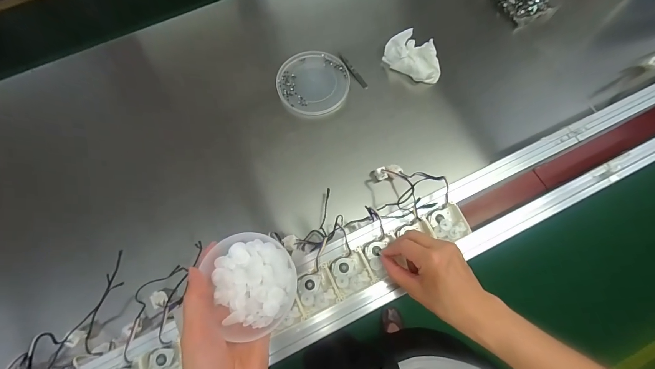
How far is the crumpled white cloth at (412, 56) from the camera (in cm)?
67.2
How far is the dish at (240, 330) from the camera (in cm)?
29.2
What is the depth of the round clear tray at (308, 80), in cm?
68.0
